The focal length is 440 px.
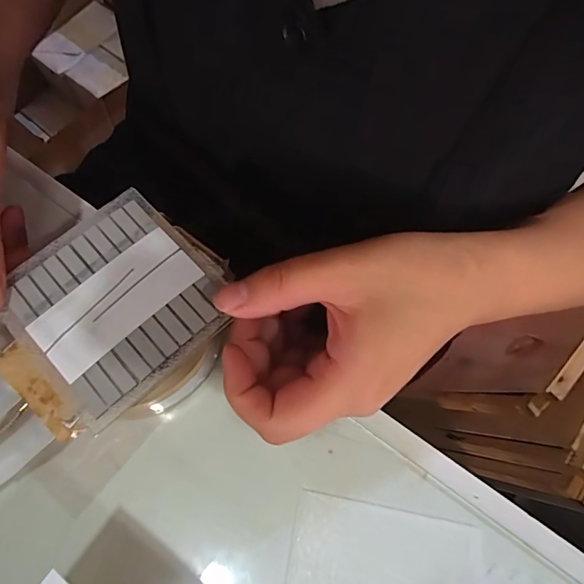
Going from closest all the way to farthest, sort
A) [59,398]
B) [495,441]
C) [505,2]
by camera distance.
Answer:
[505,2] < [59,398] < [495,441]

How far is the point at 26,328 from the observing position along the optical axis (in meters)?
0.190

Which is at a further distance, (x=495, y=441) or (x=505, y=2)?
(x=495, y=441)

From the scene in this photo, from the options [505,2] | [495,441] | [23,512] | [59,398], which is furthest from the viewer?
[495,441]

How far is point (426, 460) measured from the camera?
24.0 centimetres

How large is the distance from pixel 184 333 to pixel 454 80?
0.495ft

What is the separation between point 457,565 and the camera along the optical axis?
0.217 m

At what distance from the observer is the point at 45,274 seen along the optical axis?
0.657ft

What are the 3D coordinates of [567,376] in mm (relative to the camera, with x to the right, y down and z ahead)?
(332, 107, 568)

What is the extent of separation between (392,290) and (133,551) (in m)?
0.179

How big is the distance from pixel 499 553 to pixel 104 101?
781mm

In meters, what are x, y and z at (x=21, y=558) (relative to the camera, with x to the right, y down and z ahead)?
(-0.135, 0.133, 0.198)

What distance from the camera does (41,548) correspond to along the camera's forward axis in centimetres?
20.0

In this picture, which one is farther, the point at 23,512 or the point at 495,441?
the point at 495,441

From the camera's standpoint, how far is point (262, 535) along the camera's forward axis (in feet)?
0.707

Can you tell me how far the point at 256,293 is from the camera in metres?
0.187

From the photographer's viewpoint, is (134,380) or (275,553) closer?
(134,380)

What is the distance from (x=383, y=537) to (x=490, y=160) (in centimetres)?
18.4

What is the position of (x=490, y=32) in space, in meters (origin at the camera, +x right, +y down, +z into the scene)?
(0.067, -0.089, 0.164)

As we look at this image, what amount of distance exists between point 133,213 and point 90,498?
0.149m

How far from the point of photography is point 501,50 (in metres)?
0.166

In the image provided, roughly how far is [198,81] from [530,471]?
0.600m

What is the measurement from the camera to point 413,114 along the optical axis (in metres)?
0.189
